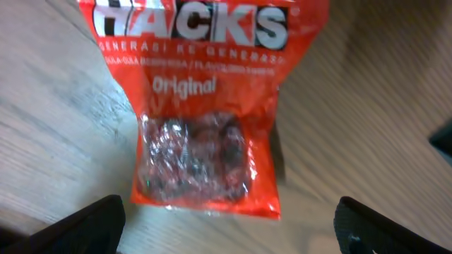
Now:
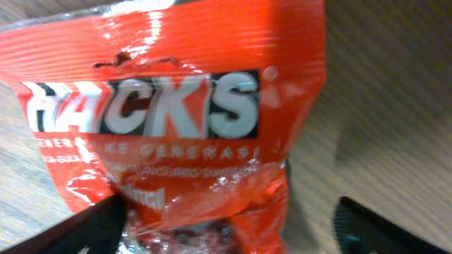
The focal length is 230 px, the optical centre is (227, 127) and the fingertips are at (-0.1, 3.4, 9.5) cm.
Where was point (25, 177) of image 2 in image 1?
[57, 97]
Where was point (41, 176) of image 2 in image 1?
[71, 96]
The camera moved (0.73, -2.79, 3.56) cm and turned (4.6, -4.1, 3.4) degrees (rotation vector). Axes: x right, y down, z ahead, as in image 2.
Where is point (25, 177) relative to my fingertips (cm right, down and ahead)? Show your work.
Same point in image 1: (57, 97)
Lens distortion: small
Without the rotation = (57, 97) rotated by (-4.6, 4.1, -3.4) degrees = (81, 126)
Disparity in x = 81 - 25 = 56 px
Pixels from centre = 81 - 227 = -146 px
Depth = (focal length · move right - pixels from centre · move ahead) / disparity = (230 · 0.73 - (-146) · 3.56) / 56 = (167.9 - (-519.76)) / 56 = 687.66 / 56 = 12.3 cm
Right of the camera ≈ -11.0 cm
Down from the camera ≈ 2.7 cm
From the fingertips = (right, down, depth) - fingertips = (-11.0, 2.7, 12.3) - (-0.1, 3.4, 9.5) = (-10.9, -0.7, 2.8) cm
If I closed now, would that point be between the fingertips? no
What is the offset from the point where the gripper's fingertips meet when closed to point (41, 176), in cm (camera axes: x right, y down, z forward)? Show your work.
Same point in image 1: (71, 96)
Lens distortion: small
Without the rotation = (71, 96) rotated by (-4.6, 4.1, -3.4) degrees = (94, 124)
Disparity in x = 94 - 41 = 53 px
Pixels from centre = 94 - 227 = -133 px
Depth = (focal length · move right - pixels from centre · move ahead) / disparity = (230 · 0.73 - (-133) · 3.56) / 53 = (167.9 - (-473.48)) / 53 = 641.38 / 53 = 12.1 cm
Right of the camera ≈ -10.0 cm
Down from the camera ≈ 2.6 cm
From the fingertips = (right, down, depth) - fingertips = (-10.0, 2.6, 12.1) - (-0.1, 3.4, 9.5) = (-9.9, -0.8, 2.6) cm
If I closed now, would that point be between the fingertips? no
